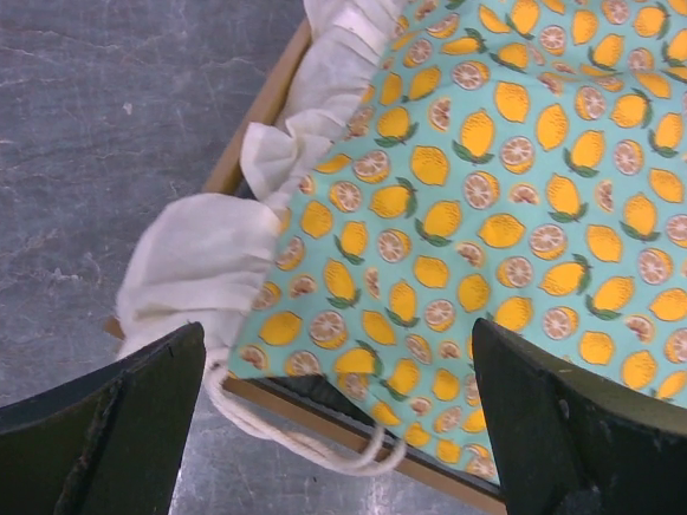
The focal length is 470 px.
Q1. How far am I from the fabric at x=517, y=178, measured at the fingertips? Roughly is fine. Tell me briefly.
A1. Straight-line range from the fingertips to the fabric at x=517, y=178: 15 cm.

